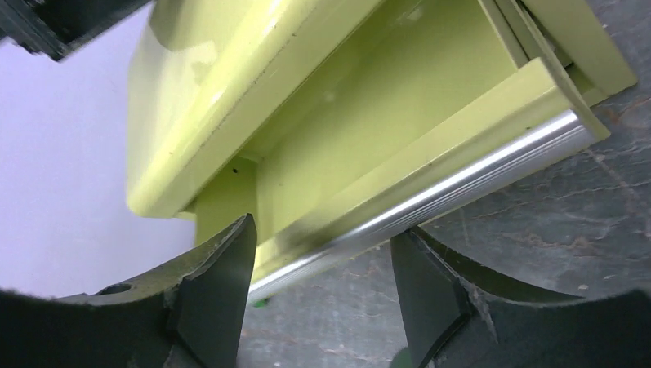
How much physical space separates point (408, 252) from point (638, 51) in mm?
181

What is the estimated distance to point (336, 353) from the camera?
0.305 metres

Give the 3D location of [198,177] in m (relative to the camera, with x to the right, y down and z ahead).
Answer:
(-0.080, -0.004, 0.222)

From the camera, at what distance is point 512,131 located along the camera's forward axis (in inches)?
3.75

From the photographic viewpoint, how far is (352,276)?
313 millimetres

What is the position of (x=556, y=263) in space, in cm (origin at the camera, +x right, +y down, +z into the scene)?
(12.6, 4.4, 19.1)

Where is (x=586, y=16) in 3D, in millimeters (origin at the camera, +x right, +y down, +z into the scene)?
(103, -66, 138)

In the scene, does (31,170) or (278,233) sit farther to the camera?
(31,170)

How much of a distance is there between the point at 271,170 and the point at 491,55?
179 mm

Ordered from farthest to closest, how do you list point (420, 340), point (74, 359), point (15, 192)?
1. point (15, 192)
2. point (420, 340)
3. point (74, 359)

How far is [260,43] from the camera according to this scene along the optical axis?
0.139m

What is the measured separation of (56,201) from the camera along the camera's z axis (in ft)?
2.017

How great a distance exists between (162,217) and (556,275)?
257 millimetres

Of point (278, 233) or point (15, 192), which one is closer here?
point (278, 233)

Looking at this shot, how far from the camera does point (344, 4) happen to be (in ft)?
0.414

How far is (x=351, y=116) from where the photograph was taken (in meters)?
0.221

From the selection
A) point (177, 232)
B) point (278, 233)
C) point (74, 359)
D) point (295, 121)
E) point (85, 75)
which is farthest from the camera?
point (177, 232)

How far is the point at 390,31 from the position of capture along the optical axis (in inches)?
8.17

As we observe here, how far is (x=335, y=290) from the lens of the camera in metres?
0.326

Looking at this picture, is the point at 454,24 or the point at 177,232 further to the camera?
the point at 177,232

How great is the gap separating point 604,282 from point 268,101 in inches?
7.37

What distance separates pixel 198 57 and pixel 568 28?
0.167m

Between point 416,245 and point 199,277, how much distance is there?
0.063 metres
